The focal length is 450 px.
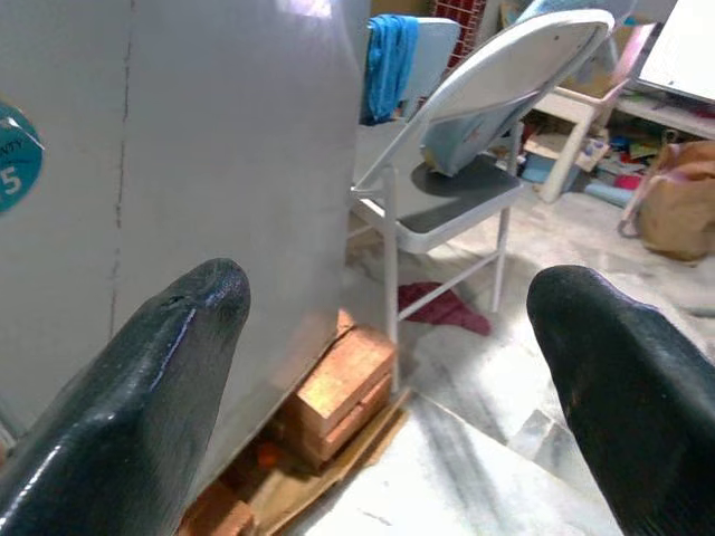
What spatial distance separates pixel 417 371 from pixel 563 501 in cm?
38.5

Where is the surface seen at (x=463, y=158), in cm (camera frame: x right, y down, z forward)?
(21.9, -21.7, 91.1)

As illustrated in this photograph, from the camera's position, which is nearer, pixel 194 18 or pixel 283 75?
pixel 194 18

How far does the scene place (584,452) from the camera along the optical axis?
0.266 feet

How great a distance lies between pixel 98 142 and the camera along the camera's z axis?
0.268 meters

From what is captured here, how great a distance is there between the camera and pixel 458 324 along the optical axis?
1.180 m

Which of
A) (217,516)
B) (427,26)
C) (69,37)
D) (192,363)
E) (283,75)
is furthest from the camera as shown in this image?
(427,26)

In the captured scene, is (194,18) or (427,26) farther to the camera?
(427,26)

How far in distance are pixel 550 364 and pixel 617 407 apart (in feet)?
0.079

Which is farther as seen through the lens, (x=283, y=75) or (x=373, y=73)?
(x=373, y=73)

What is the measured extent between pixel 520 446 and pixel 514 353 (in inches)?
10.02

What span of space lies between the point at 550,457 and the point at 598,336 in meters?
1.001

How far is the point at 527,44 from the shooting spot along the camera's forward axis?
0.617 m

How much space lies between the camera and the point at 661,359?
0.210 ft

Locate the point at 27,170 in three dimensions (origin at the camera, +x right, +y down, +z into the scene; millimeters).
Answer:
(-177, -51, 239)

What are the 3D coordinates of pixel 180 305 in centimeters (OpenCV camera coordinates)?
(-2.9, 0.7, 7.4)

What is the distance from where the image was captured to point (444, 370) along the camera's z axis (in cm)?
106.3

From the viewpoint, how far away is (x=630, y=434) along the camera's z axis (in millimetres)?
68

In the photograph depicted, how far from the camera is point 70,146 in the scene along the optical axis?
255mm

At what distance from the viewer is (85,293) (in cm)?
30.5

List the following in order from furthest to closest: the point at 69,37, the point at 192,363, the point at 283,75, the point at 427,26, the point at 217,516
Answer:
the point at 427,26
the point at 217,516
the point at 283,75
the point at 69,37
the point at 192,363

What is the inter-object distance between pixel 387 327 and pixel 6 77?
2.502 ft

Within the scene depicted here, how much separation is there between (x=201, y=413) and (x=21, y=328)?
0.890 ft
